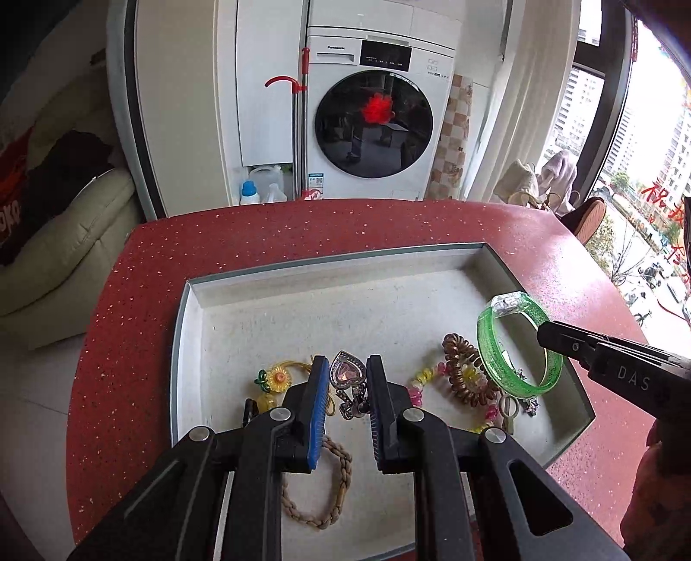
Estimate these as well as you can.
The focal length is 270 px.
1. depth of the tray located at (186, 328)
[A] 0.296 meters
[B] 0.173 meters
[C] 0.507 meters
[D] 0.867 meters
B
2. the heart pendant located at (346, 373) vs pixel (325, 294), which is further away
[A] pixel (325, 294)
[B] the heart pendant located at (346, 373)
A
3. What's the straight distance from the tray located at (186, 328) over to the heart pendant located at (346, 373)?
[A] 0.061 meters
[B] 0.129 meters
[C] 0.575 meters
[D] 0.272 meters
B
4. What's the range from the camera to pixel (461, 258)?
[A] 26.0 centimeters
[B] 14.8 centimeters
A
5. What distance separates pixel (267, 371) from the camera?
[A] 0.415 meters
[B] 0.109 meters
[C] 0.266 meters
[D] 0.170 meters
D
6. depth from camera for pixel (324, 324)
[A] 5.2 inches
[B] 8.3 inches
B
